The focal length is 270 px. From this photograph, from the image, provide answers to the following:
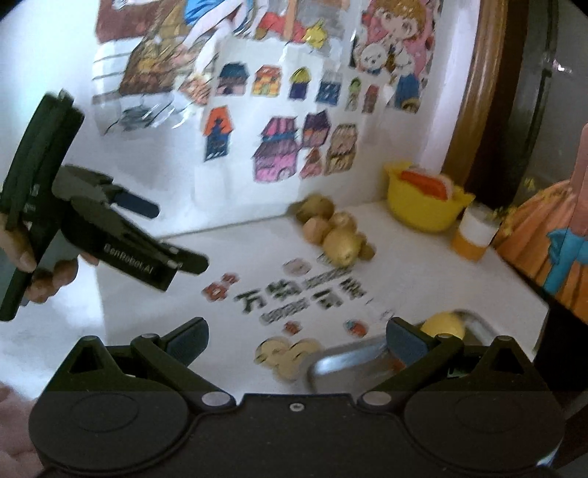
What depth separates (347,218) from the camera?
1.502 ft

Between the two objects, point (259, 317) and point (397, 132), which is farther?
point (397, 132)

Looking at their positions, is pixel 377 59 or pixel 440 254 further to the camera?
pixel 440 254

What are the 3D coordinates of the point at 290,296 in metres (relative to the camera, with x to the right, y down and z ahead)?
(-0.008, 0.055, 0.349)

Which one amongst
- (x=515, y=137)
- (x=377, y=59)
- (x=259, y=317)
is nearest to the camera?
(x=259, y=317)

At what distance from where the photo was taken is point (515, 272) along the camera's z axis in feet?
2.282

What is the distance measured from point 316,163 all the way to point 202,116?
0.215m

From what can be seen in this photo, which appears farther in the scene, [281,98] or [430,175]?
[430,175]

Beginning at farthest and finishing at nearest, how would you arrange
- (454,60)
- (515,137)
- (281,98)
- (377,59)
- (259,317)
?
(515,137)
(454,60)
(377,59)
(281,98)
(259,317)

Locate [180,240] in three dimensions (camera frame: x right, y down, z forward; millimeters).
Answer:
(-177, -20, 395)

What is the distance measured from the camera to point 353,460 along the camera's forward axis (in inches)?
1.50

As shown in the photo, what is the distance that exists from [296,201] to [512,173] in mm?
681

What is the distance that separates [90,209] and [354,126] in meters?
0.461

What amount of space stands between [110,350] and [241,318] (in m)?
0.236

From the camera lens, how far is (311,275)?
38.8 cm

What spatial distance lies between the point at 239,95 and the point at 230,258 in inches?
9.10

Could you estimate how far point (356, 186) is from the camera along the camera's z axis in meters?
0.570

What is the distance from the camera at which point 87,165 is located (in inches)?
10.40

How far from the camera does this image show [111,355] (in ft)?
0.231

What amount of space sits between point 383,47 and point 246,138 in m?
0.324

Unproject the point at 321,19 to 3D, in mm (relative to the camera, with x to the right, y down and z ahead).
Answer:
(37, -356, 304)

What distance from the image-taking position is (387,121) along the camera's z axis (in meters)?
0.512

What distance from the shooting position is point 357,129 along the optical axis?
479mm
